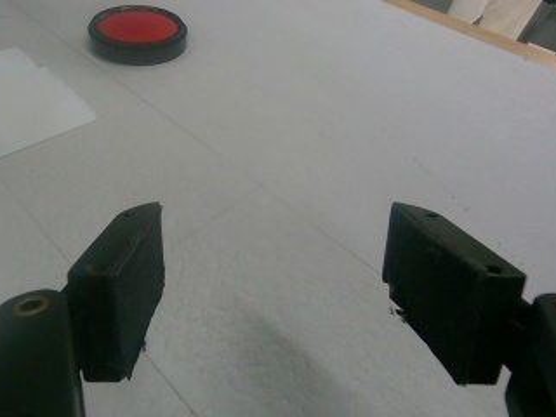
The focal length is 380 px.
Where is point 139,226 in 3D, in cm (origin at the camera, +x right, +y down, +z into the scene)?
(-3.0, 0.4, 8.0)

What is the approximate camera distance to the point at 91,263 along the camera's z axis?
6.5 centimetres

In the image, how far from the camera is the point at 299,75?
10.63 inches

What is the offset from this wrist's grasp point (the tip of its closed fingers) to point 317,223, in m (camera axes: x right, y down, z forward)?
(0.020, 0.001, 0.067)

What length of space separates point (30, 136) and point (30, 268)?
0.278 ft

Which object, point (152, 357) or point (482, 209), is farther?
point (482, 209)

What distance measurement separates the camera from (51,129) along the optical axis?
0.192 metres

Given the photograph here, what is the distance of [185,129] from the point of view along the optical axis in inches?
8.27

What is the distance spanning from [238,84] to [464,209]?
15.4 centimetres

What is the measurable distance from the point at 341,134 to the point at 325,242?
0.084 metres

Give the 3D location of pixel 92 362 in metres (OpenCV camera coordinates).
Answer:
(-0.033, 0.028, 0.065)

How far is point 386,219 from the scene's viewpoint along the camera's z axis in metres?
0.188

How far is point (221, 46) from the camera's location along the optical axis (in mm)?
282

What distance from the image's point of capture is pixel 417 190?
0.208 metres

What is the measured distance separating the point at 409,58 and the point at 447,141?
0.347ft

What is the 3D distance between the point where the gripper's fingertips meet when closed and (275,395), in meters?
0.057

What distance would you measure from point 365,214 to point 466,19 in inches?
74.24

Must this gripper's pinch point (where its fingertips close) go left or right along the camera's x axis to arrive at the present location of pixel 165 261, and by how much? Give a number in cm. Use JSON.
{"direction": "left", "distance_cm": 4.4}

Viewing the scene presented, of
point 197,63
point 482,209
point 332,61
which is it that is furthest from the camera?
point 332,61

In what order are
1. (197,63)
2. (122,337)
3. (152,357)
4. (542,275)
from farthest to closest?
(197,63) > (542,275) > (152,357) > (122,337)

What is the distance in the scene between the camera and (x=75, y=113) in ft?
0.668

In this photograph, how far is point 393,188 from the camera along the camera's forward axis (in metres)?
0.205

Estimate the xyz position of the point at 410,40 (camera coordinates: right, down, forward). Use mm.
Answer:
(114, -145, 337)

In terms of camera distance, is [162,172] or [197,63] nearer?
[162,172]

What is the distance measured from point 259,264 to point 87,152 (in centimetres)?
10.8

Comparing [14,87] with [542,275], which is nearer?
[542,275]

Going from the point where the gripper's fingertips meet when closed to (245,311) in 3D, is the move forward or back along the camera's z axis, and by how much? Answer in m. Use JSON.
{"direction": "forward", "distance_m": 0.031}
